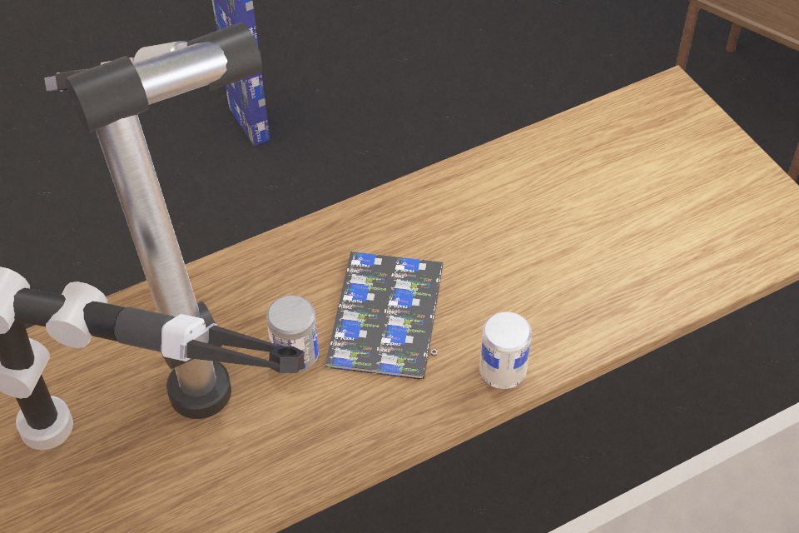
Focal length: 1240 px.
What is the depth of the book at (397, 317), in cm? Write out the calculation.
Physical size: about 15.7 cm
Edge pixels: (338, 307), (433, 323)
Apparent size = sqrt((433 - 338)^2 + (323 - 307)^2) = 96 px
Distance from the camera = focal length * physical size / apparent size = 1240 * 15.7 / 96 = 202.8 cm
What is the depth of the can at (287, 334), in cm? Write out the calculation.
Physical size: about 7.2 cm
Edge pixels: (269, 336), (316, 331)
Apparent size = sqrt((316 - 269)^2 + (336 - 331)^2) = 47 px
Distance from the camera = focal length * physical size / apparent size = 1240 * 7.2 / 47 = 190.0 cm
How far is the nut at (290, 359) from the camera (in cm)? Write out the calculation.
Physical size: about 4.3 cm
Edge pixels: (269, 359), (303, 359)
Apparent size = 303 - 269 = 34 px
Distance from the camera = focal length * physical size / apparent size = 1240 * 4.3 / 34 = 156.8 cm
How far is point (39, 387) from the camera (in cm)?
176.7
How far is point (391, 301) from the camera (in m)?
2.007
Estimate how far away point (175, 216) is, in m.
3.295
